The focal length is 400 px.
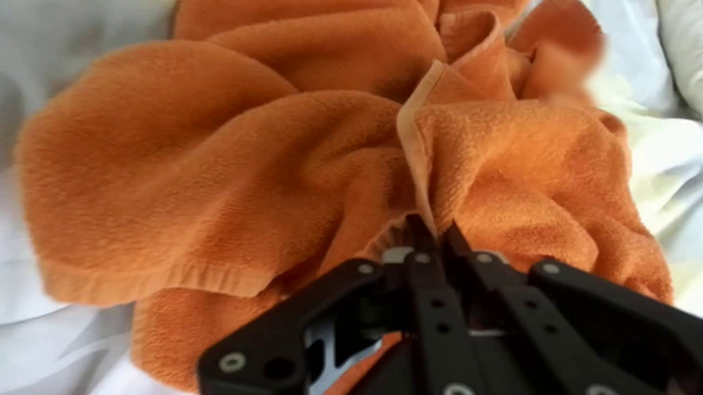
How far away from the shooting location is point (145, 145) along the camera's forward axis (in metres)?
0.16

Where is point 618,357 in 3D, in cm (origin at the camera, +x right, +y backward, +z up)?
(6.7, -10.2, -4.0)

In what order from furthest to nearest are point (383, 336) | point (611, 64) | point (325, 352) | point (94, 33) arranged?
point (611, 64)
point (94, 33)
point (383, 336)
point (325, 352)

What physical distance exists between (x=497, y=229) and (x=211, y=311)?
0.427 feet

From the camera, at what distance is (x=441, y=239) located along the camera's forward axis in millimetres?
150

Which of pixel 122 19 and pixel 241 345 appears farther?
pixel 122 19

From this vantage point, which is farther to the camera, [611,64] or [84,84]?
[611,64]

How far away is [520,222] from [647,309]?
0.07m

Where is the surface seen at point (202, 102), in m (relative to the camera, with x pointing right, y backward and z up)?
(-0.066, -0.176, 0.042)

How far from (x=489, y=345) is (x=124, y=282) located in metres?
0.12

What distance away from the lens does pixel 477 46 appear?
10.67 inches

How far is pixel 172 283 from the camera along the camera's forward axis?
154 mm

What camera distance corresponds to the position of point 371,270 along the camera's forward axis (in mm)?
119

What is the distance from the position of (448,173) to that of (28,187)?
0.15m

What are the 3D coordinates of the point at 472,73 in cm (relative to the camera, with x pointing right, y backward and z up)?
(7.9, -26.8, 8.3)

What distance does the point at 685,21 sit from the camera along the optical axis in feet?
1.89

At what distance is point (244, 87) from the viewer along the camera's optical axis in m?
0.19

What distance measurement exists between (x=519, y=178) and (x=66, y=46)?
0.720 feet

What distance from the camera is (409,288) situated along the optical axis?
10.6cm

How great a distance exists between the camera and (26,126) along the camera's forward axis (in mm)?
146

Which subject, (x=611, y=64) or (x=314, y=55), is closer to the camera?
(x=314, y=55)

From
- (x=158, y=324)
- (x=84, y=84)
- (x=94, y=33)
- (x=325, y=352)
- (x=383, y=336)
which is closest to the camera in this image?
(x=325, y=352)
